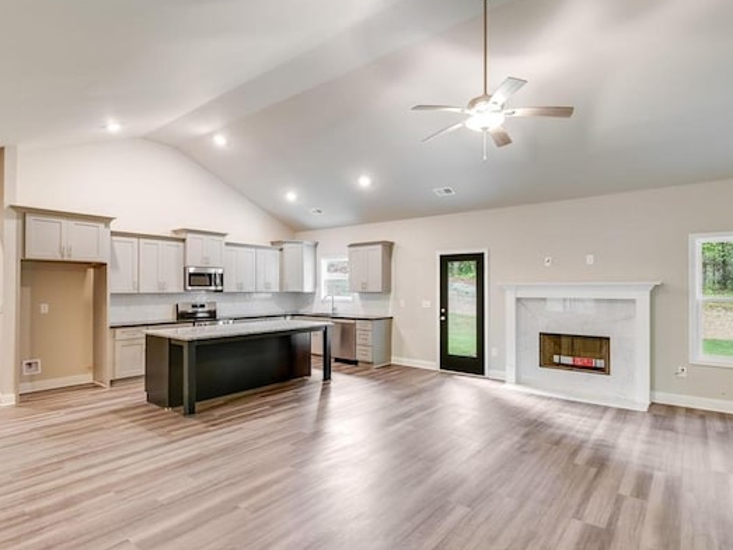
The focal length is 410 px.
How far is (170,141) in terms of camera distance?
6739 mm

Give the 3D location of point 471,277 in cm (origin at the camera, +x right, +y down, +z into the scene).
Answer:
(173, 4, 688)

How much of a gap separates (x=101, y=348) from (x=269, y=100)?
4.15 m

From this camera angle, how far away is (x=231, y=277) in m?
7.68

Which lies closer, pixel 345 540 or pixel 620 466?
pixel 345 540

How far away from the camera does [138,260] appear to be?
20.6ft

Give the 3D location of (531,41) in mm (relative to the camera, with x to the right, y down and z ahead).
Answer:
(1382, -1955, 3525)

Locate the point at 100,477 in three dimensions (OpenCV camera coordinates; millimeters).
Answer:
(-1984, 1507, 3008)

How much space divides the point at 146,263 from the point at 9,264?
1.77 m

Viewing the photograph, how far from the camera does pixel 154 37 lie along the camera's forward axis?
274 centimetres

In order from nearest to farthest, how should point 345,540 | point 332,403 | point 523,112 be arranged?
point 345,540 → point 523,112 → point 332,403

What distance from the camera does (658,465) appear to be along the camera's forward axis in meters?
3.41

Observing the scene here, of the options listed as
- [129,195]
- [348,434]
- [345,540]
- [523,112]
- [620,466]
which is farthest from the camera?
[129,195]

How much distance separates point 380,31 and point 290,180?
3900 millimetres

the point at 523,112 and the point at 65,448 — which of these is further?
the point at 65,448

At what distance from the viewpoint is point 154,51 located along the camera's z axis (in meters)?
2.97

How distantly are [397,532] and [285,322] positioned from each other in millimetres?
4132

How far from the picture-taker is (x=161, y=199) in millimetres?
6881

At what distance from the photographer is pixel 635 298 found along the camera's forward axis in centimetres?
530

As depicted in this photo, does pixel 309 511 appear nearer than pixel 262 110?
Yes

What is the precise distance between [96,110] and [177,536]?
13.1ft

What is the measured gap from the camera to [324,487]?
9.62ft

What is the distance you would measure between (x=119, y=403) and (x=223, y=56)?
4089 mm
